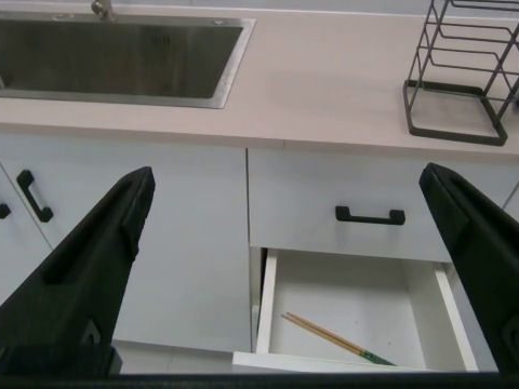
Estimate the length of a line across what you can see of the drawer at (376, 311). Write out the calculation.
True size ≈ 32.1 cm
Edge pixels: (261, 310), (458, 313)
Size in pixels = √((458 − 261)² + (313 − 310)²) = 197 px
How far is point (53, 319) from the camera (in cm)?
7.0
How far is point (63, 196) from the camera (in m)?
0.57
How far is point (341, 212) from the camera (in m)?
0.53
